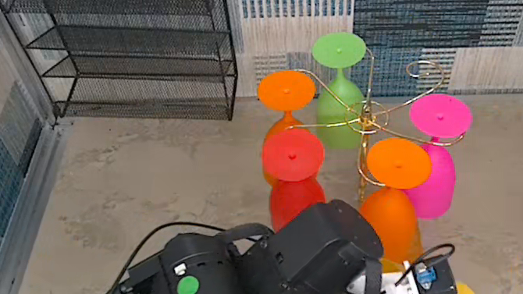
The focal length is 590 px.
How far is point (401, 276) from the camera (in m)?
0.49
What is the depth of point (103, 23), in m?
1.12
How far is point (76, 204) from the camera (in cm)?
109.3
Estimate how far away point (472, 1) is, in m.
1.10
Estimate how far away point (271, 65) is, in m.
1.21
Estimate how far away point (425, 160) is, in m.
0.70
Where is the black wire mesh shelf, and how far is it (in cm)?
(118, 30), 112.7 cm
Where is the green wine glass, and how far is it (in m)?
(339, 125), 0.773 m
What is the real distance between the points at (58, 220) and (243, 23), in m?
0.49
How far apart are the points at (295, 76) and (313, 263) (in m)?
0.43
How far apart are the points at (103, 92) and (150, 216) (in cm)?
32.8
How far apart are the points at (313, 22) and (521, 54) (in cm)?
43.5
